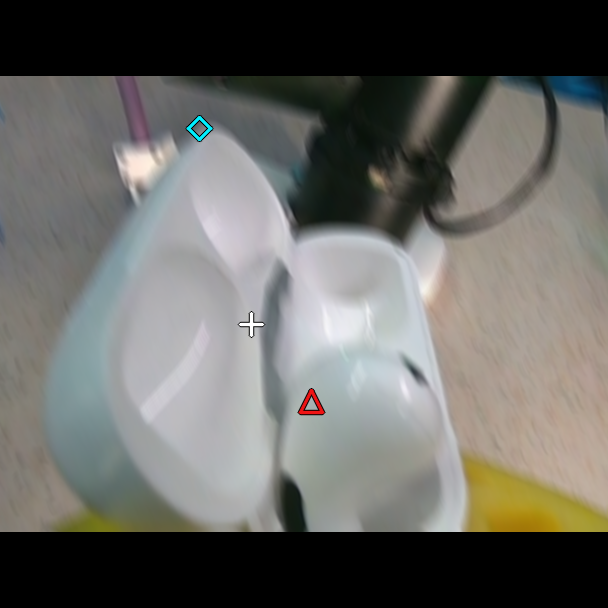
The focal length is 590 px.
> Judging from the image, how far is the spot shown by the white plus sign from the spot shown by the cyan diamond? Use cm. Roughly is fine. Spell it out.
Forty-five centimetres.
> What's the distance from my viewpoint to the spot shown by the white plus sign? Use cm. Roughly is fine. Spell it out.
Seven centimetres.
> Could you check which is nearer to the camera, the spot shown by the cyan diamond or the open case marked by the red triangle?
The open case marked by the red triangle.
